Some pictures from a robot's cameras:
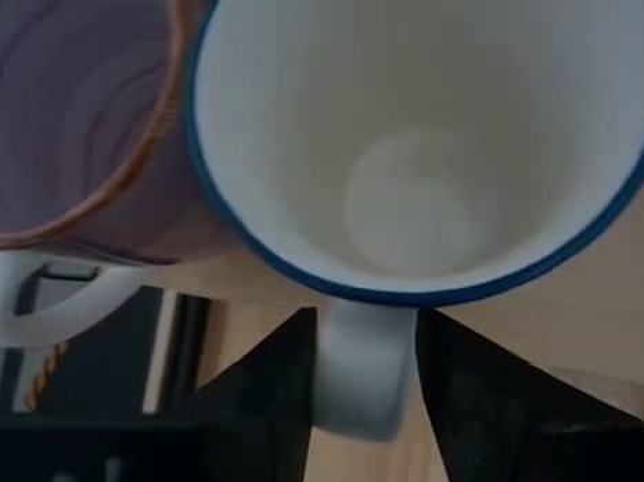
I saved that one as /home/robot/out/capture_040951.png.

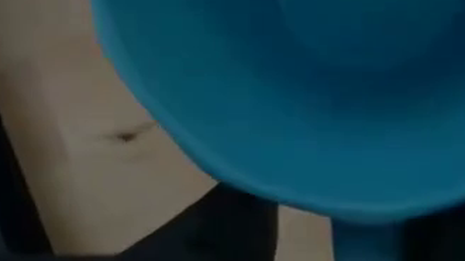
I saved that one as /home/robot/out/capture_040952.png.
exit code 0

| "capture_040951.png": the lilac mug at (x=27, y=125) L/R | Left |
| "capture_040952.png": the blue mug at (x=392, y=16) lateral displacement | 1.6 cm to the right |
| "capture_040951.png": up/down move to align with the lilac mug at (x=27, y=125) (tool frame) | 4.6 cm up |
